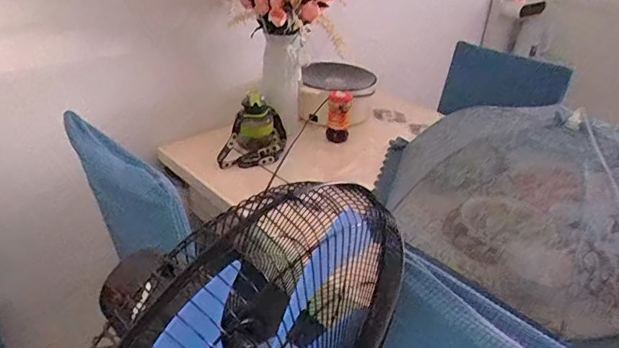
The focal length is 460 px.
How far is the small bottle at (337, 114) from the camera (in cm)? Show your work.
Opposite edges: (341, 91), (335, 143)
Actual span ~ 16.8 cm
Span in the image = sqrt((341 - 335)**2 + (143 - 91)**2) = 52 px
Depth = focal length * actual span / span in the image = 460 * 16.8 / 52 = 148.6 cm
